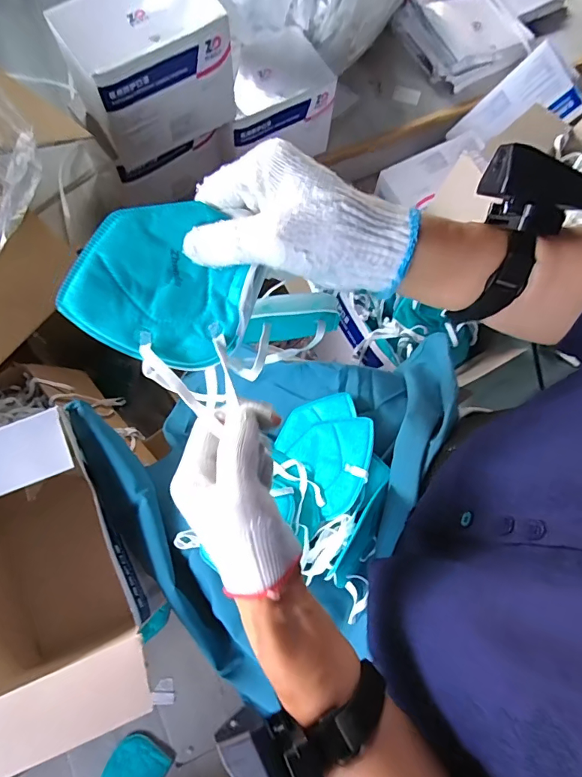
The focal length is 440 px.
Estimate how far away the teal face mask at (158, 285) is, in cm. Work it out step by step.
Edges: (60, 287), (261, 285)
Real size ≈ 13.1 cm
Size in the image = √((261 - 60)² + (287 - 285)²) = 201 px
Depth = focal length · real size / size in the image = 440 · 13.1 / 201 = 28.7 cm
